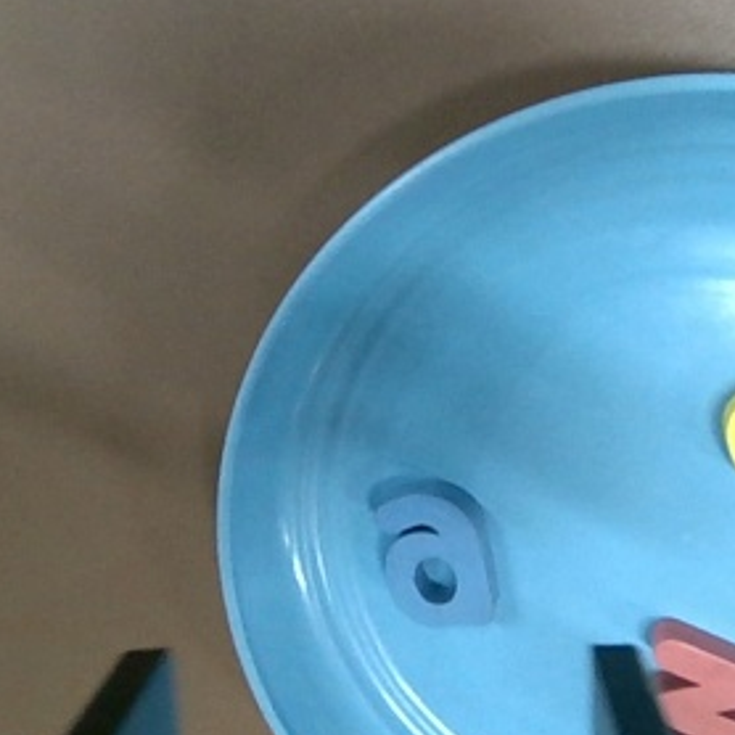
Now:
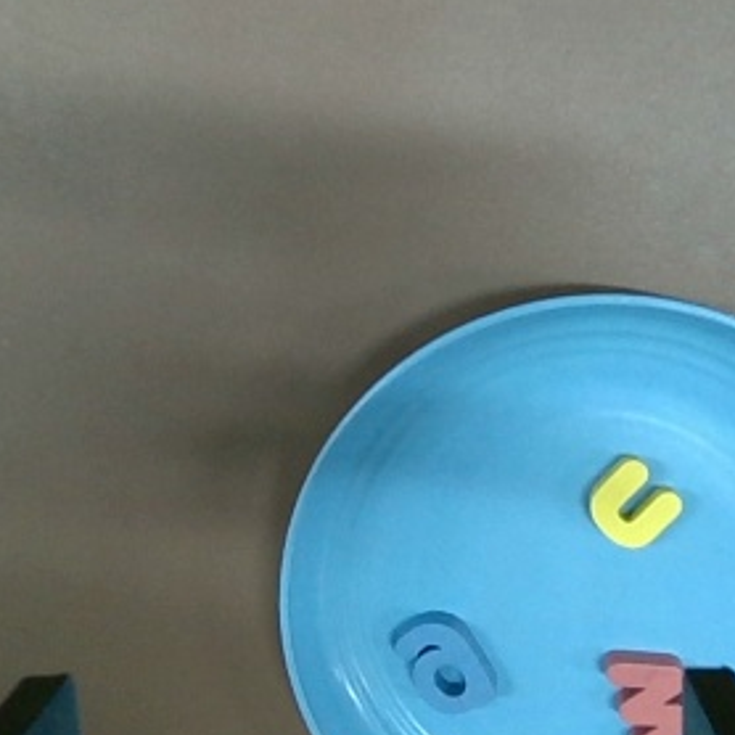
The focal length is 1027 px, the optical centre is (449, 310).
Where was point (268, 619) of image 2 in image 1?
[211, 415]
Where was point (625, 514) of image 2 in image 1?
out of view
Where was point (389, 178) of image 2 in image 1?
out of view
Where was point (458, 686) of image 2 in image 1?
[444, 590]
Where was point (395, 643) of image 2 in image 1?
[376, 506]
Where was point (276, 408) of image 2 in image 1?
[318, 121]
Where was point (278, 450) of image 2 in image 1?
[302, 184]
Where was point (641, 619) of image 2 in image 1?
[730, 592]
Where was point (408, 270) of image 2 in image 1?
out of view
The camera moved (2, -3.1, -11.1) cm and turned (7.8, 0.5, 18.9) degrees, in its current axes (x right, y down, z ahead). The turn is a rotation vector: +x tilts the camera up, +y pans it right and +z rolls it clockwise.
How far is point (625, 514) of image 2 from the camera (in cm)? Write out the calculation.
In image 1: out of view, so can't triangulate
Depth by eye ≈ 31.6 cm
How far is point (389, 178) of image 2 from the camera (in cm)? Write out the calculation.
In image 1: out of view, so can't triangulate
Depth by eye ≈ 31.6 cm
